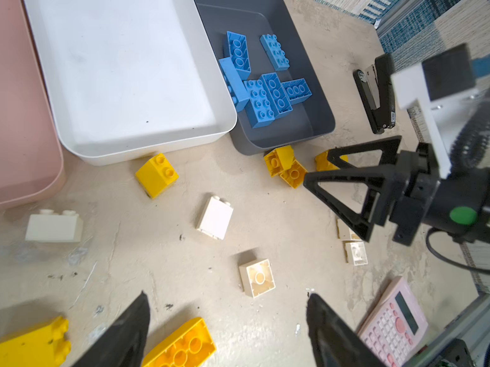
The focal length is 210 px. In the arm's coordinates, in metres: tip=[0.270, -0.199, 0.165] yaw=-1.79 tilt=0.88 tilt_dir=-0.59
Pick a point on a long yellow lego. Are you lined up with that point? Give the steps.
Long yellow lego: at (179, 349)
Going straight down, the gripper lands at: (167, 280)
Gap right in the picture ~ 0.013 m
Gap up in the picture ~ -0.055 m
Picture right, in the arm's axes = (cos(yaw), sin(yaw)) = (cos(-1.79), sin(-1.79)) = (-0.217, -0.976)
Picture up, in the arm's axes = (-sin(yaw), cos(yaw)) = (0.976, -0.217)
Move = gap right * picture right + gap up * picture up = 0.013 * (-0.217, -0.976) + (-0.055) * (0.976, -0.217) = (-0.057, -0.001) m
New position = tip + move = (0.270, -0.199) + (-0.057, -0.001) = (0.213, -0.200) m
Length of the move = sqrt((-0.057)**2 + (-0.001)**2) = 0.057 m
Lined up (within 0.02 m)? 0.057 >= 0.02, so no
